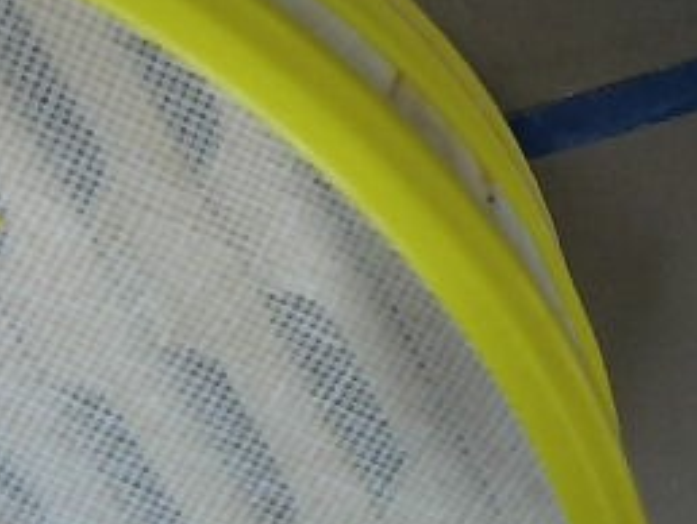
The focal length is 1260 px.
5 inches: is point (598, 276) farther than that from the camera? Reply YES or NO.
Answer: YES.
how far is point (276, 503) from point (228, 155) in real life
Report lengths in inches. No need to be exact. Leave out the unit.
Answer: 2
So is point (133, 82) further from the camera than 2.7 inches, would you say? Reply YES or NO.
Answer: YES.
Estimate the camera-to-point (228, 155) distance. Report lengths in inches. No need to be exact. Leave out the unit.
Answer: 6
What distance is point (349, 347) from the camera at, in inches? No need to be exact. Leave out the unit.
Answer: 6
